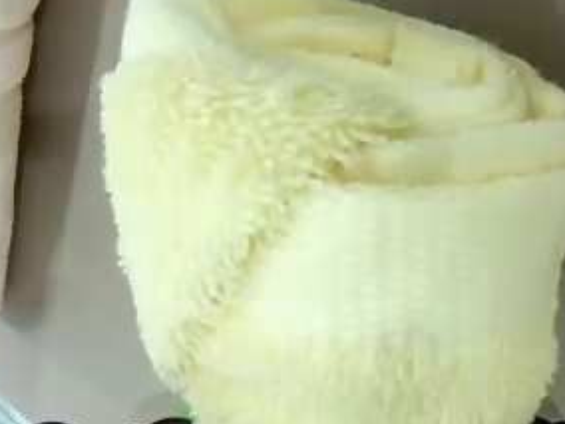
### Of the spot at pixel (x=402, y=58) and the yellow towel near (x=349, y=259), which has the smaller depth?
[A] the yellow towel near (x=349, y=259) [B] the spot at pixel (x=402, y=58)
A

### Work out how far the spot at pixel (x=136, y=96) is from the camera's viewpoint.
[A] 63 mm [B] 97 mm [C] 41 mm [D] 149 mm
B

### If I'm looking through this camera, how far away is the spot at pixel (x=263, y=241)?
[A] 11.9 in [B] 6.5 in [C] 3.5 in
C

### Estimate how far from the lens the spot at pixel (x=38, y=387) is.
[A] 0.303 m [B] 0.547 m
A

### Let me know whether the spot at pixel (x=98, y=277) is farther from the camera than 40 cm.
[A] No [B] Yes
A

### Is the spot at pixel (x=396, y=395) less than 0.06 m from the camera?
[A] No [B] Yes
A

